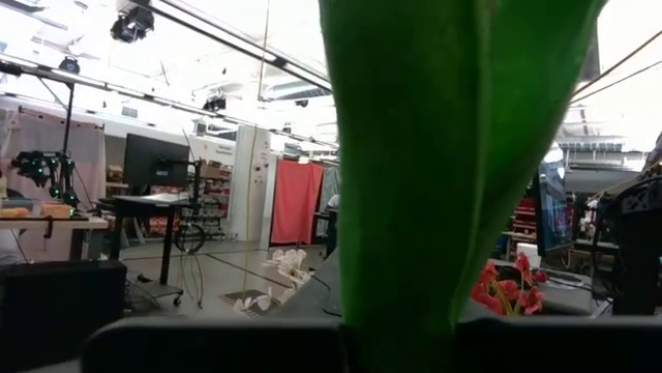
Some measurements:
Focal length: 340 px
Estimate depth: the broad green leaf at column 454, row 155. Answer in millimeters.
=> approximately 57 millimeters
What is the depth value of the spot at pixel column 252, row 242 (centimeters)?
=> approximately 592.3 centimeters
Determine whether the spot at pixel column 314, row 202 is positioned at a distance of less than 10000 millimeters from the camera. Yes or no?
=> yes
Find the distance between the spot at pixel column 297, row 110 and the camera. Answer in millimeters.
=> approximately 5814 millimeters
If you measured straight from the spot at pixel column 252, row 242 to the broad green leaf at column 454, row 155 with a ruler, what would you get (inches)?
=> approximately 240.8 inches
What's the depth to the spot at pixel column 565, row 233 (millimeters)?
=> approximately 1095 millimeters
